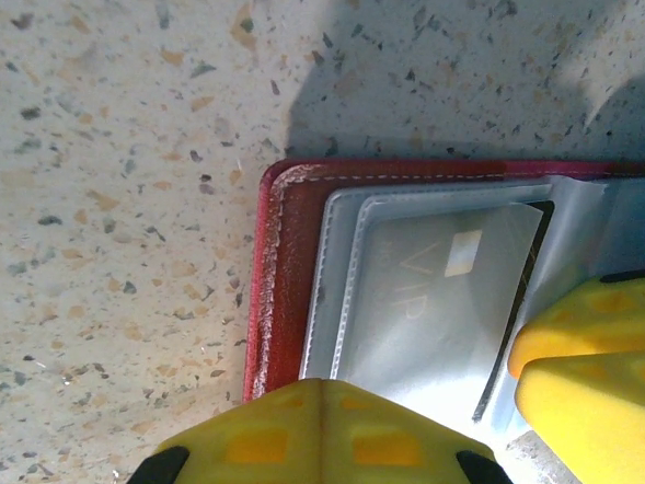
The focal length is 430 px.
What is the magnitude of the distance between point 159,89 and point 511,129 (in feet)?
0.255

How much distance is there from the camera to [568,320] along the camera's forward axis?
0.383 feet

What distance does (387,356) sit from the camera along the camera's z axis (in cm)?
10.0

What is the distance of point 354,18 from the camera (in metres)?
0.072

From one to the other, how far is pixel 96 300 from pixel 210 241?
0.022 metres

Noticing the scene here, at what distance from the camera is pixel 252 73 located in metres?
0.068

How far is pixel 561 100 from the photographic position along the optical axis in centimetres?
10.3

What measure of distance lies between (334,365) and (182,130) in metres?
0.058

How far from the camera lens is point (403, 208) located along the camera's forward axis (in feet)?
0.277

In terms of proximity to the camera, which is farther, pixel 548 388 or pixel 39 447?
pixel 548 388

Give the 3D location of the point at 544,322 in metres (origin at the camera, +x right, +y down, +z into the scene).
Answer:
(0.062, 0.023, 0.119)

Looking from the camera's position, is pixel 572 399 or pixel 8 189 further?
pixel 572 399

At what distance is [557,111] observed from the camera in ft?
0.341

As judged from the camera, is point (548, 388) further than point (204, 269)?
Yes

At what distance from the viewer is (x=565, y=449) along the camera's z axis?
0.326 ft

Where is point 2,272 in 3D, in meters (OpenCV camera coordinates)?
(-0.049, 0.005, 0.064)

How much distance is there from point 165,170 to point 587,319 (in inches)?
4.42
